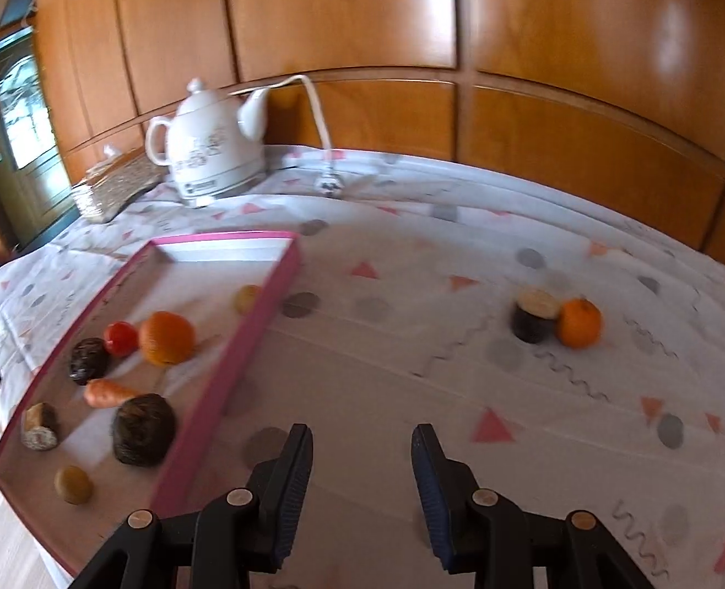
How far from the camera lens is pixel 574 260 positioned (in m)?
0.289

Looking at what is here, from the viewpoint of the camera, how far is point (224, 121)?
40.8cm

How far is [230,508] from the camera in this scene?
6.4 cm

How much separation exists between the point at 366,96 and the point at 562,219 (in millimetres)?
310

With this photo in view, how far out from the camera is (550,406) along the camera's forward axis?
186 millimetres

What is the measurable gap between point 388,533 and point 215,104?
527 millimetres

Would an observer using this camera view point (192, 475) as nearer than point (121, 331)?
Yes

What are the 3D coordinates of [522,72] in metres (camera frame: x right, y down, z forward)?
(0.191, -0.279, 0.316)

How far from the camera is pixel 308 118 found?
49.1 centimetres

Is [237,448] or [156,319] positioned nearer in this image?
[237,448]

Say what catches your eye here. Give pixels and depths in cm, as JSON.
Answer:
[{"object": "carrot", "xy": [107, 393], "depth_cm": 18.4}, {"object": "dark cut fruit", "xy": [534, 317], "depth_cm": 21.7}, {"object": "tray", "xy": [219, 375], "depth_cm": 18.1}]

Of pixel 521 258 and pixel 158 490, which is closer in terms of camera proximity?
pixel 158 490

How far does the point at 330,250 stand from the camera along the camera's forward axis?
0.317 m

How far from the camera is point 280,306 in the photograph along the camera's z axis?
0.860ft

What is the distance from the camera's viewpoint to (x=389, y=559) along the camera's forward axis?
0.124 meters

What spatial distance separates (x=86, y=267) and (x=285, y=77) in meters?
0.422

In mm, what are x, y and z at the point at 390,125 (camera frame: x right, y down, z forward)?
(40, -244, 446)

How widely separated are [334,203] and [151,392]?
0.841 ft
